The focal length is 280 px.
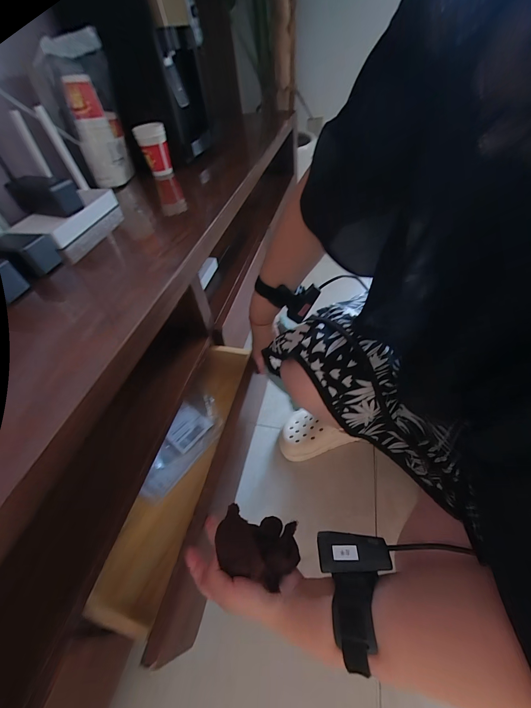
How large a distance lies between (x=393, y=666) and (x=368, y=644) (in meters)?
0.02

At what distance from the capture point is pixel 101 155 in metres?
0.68

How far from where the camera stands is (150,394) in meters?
0.51

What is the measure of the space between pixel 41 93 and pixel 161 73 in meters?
0.27

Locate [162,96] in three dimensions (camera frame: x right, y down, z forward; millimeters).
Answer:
(-256, -639, 687)

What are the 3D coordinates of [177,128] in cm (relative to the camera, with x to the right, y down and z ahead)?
(-23.7, -61.0, 74.8)

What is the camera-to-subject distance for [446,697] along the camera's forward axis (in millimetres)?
210

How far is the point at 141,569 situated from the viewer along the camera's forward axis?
1.475ft

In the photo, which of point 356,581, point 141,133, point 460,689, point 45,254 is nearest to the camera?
point 460,689

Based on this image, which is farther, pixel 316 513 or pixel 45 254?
pixel 316 513

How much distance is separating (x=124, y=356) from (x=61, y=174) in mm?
563

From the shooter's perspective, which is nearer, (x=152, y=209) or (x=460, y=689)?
(x=460, y=689)

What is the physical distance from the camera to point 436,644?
0.729ft

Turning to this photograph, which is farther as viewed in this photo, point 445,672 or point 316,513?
point 316,513

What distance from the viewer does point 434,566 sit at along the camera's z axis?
27.3cm

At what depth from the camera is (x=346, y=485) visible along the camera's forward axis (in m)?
0.64

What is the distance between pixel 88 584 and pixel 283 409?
49.9cm

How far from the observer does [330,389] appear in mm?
300

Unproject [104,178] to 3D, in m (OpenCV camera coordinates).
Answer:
(-0.410, -0.448, 0.704)

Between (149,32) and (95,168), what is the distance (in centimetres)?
31.2

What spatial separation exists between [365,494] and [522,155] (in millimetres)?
643

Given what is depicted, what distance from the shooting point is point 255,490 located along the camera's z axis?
0.65 m

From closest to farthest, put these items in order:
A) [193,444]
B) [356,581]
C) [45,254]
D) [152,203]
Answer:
[356,581]
[45,254]
[193,444]
[152,203]
